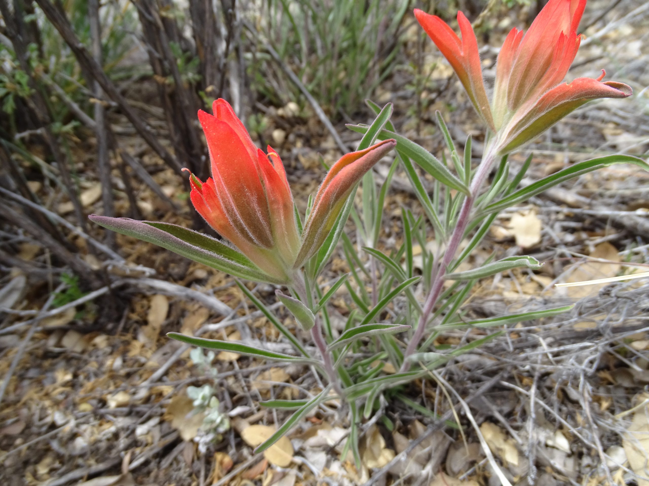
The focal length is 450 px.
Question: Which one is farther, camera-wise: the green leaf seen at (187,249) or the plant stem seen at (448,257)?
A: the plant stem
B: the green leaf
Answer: A

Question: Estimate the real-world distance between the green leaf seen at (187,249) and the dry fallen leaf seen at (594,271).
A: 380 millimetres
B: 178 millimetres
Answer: B

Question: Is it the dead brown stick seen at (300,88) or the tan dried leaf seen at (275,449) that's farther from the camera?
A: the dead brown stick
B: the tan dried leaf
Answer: A

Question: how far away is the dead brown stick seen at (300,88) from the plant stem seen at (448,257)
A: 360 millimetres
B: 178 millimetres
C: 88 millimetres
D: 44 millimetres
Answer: B

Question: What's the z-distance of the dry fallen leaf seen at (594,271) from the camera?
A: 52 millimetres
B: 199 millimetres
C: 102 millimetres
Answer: B

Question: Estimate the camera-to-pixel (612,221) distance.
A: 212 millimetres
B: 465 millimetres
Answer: A

